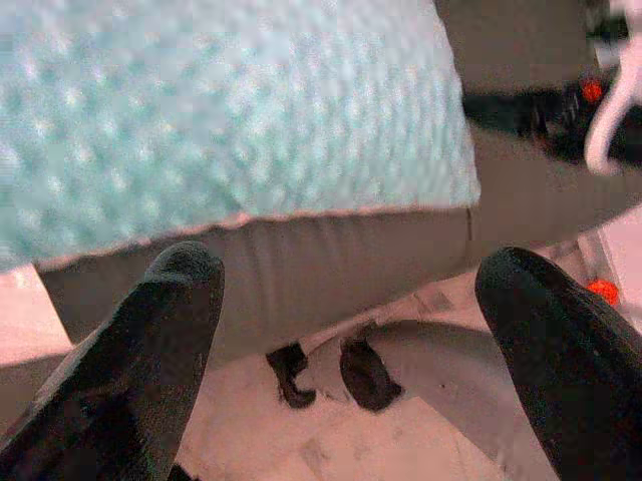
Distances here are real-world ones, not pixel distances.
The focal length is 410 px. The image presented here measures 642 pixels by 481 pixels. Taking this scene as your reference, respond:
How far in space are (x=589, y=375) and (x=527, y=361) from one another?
0.055 ft

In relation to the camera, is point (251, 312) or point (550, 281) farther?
point (251, 312)

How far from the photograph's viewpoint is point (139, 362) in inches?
2.38

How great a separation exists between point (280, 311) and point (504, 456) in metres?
0.209

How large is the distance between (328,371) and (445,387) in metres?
0.190

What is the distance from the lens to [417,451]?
34.90 inches

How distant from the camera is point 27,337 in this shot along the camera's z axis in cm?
18.4

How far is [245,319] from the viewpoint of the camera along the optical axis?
0.310 m

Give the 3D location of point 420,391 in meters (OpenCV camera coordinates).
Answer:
(0.090, 0.144, 0.397)

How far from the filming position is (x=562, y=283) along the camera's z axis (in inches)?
3.18

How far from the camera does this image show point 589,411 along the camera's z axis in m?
0.066

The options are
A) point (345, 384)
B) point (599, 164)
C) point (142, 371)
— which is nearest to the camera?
point (142, 371)

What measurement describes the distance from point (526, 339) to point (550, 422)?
0.016m

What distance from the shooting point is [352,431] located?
0.835 m

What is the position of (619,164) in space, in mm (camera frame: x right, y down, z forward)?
(191, -53, 266)

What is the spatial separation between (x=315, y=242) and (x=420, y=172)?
0.326ft

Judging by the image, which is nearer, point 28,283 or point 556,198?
point 28,283

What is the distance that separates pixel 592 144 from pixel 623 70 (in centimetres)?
4.6

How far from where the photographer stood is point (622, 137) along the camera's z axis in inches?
10.12

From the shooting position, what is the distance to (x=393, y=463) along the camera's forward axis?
2.842ft

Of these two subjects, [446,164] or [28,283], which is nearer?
[28,283]

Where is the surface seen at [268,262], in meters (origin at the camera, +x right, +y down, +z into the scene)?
(-0.046, 0.014, 0.308)

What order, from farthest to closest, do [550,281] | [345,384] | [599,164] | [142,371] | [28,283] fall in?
1. [345,384]
2. [599,164]
3. [28,283]
4. [550,281]
5. [142,371]
